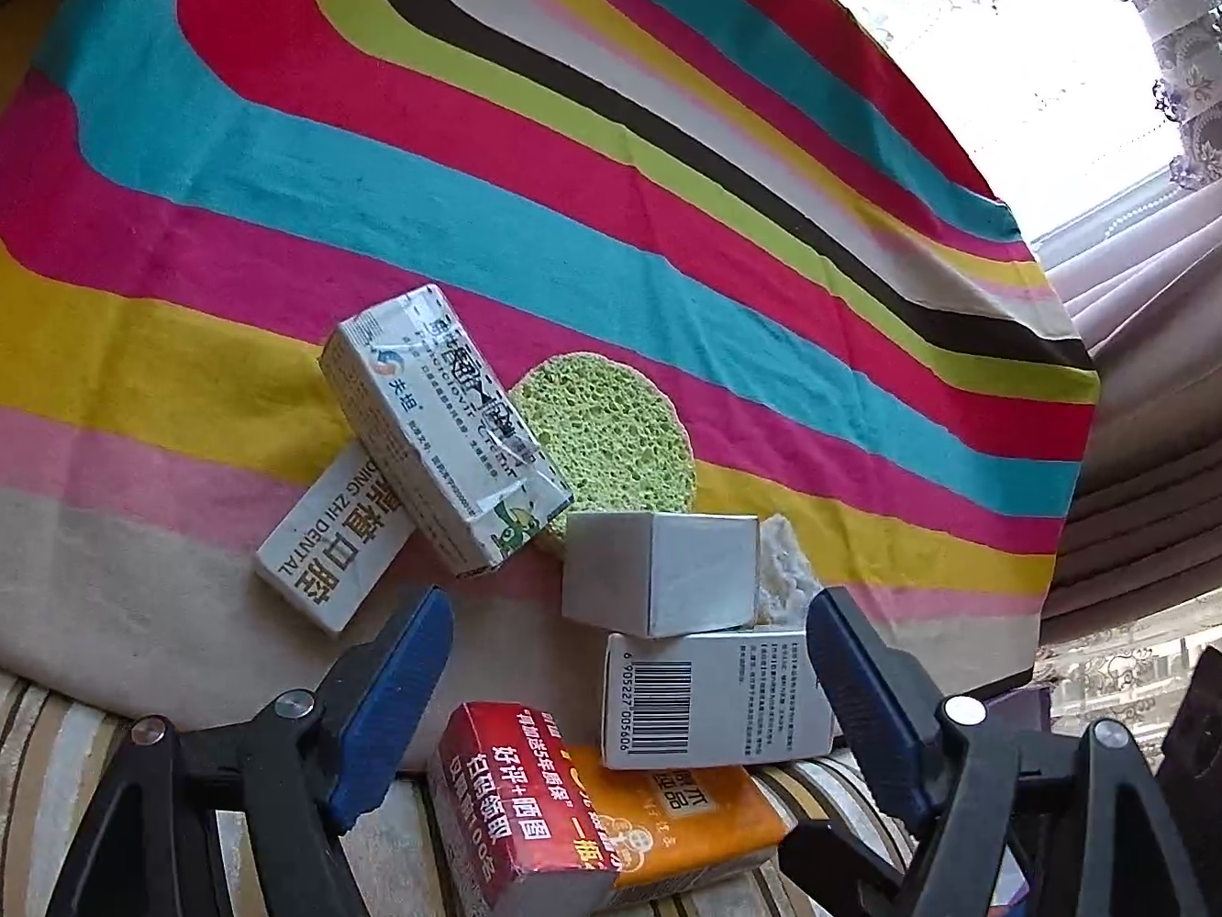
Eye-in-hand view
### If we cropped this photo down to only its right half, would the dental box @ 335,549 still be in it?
No.

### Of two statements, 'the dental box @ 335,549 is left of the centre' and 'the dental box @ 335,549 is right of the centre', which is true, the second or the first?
The first.

